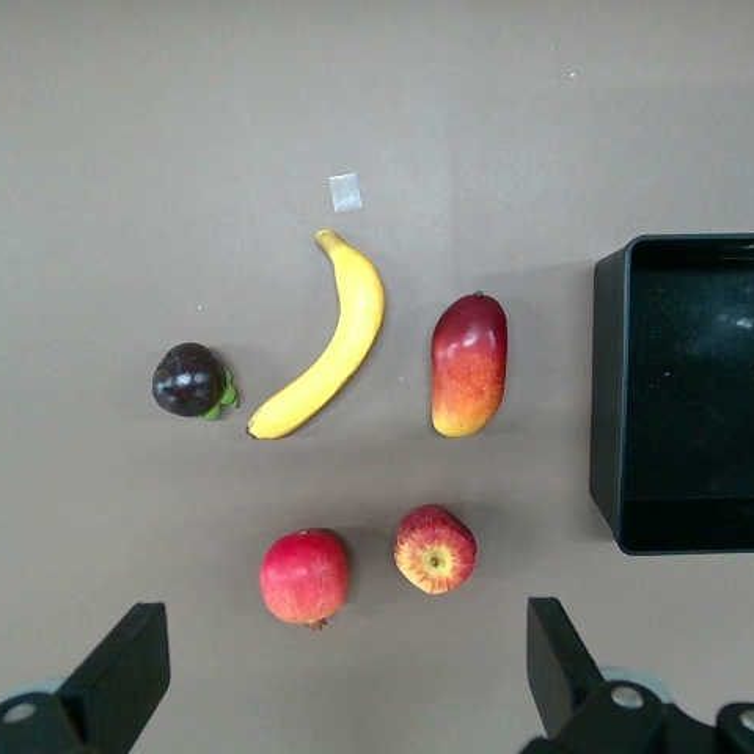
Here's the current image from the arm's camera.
Would the apple @ [435, 545] make it through a 2 in-wide passage?
No.
In this picture, how far from the camera is the box?
21.3 in.
